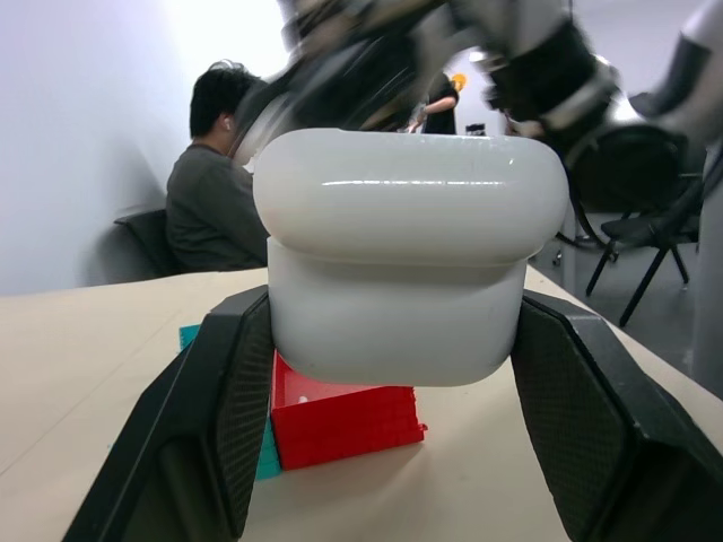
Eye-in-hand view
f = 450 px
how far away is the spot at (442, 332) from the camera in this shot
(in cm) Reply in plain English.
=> The camera is 8.4 centimetres from the spot at (442, 332).
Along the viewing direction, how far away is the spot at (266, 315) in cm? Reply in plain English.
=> Estimated at 8.8 centimetres.
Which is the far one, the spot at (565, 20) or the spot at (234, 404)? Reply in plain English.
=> Farther: the spot at (565, 20)
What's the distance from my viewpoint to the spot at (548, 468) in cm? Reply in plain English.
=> I'd say 7.6 centimetres.
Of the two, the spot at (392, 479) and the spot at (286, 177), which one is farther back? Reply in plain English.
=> Probably the spot at (392, 479).
